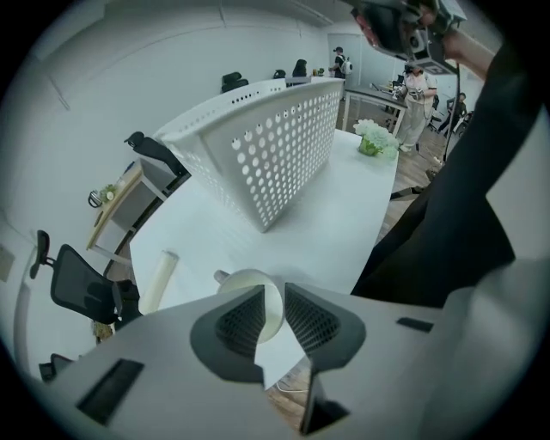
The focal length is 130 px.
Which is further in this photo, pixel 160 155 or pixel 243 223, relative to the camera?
pixel 160 155

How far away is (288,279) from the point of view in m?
0.213

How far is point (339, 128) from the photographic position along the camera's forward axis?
1.958m

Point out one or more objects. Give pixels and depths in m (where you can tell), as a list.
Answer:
- basket [276, 145]
- cream tube [158, 279]: 0.234 m

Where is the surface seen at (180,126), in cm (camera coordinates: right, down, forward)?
(-21.2, -21.1, 21.4)

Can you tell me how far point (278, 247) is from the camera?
0.802 feet

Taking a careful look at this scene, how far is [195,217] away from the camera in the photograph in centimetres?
32.3

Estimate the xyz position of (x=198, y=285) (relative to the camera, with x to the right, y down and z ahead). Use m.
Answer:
(-0.159, 0.135, 0.230)

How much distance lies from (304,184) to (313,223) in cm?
9.2

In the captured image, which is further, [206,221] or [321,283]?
[206,221]

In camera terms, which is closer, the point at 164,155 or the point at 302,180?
the point at 302,180

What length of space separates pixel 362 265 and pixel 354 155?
33.0cm

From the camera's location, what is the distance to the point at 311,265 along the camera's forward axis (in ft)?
0.711

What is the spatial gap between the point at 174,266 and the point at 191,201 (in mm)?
198

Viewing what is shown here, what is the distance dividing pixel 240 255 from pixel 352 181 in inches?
12.39

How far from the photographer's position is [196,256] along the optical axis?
0.265 m

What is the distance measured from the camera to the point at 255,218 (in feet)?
0.705

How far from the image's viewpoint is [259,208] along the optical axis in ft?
0.669
